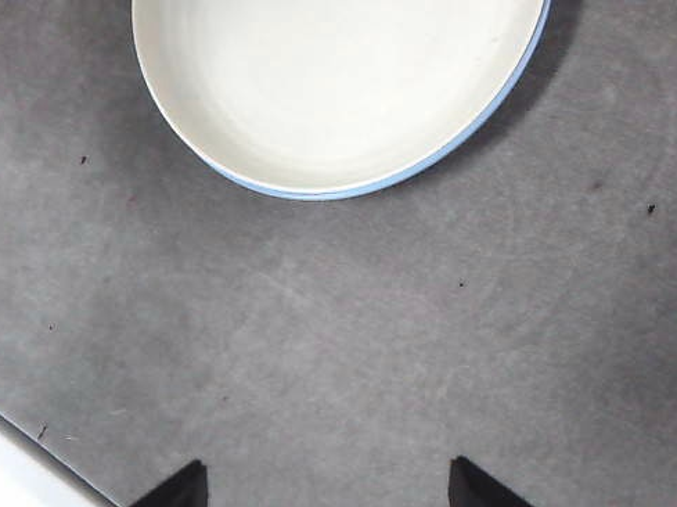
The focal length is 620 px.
To center the white plate near [303, 97] on the tool axis, the gripper moves 1.1 cm left and 6.7 cm up.
